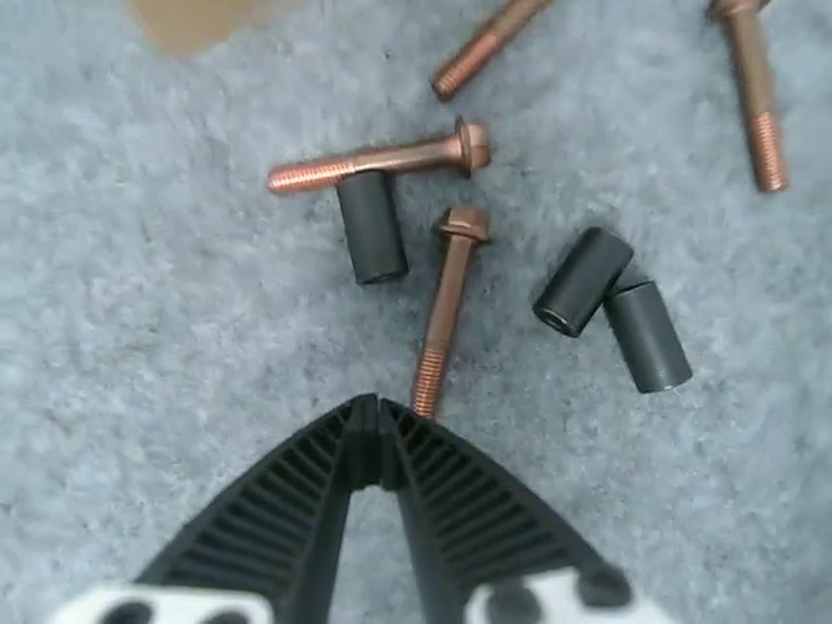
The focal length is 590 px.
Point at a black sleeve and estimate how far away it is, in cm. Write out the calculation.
Position in the image: (371, 228)
Opposite edges: (362, 173), (384, 281)
Apparent size = √((384 - 362)² + (281 - 173)²) = 110 px
True size ≈ 3.1 cm
Distance from the camera = focal length · true size / apparent size = 590 · 3.1 / 110 = 16.6 cm
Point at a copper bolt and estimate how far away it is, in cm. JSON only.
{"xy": [445, 313], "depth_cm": 17.4}
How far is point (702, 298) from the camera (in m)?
0.18
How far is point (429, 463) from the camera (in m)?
0.10
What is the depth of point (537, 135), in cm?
17.9
